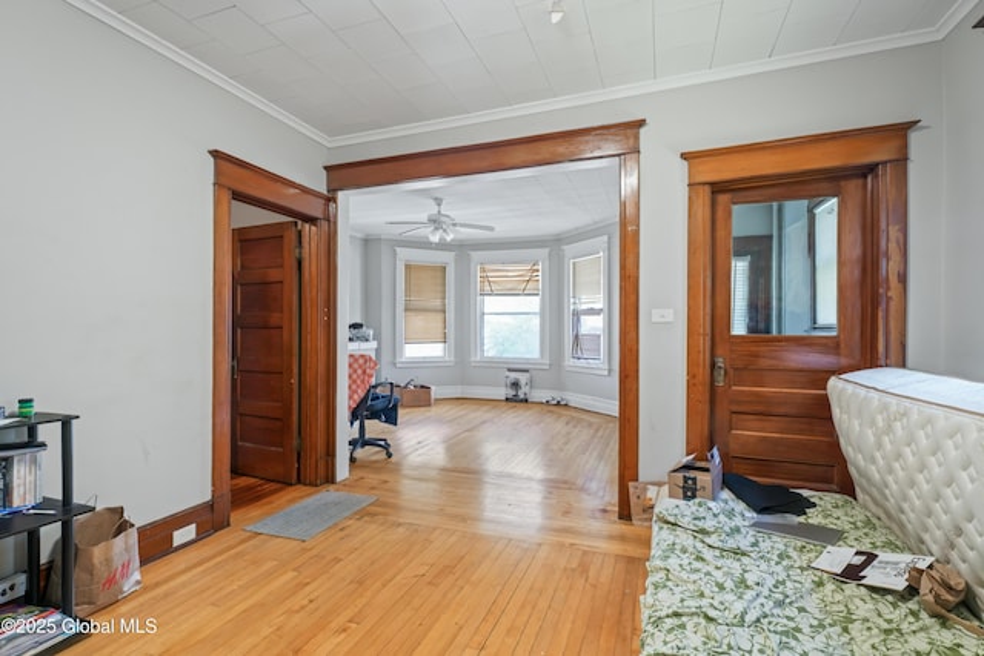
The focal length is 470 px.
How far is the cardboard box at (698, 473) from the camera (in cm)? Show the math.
Opposite edges: (667, 473), (722, 473)
Actual size ≈ 27.5 cm
Size in the image = 722 − 667 = 55 px
Depth = focal length × actual size ÷ size in the image = 470 × 27.5 ÷ 55 = 235.0 cm
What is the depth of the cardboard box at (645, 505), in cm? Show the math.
Opposite edges: (644, 481), (644, 524)
Actual size ≈ 26.5 cm
Size in the image = 524 − 481 = 43 px
Depth = focal length × actual size ÷ size in the image = 470 × 26.5 ÷ 43 = 289.7 cm
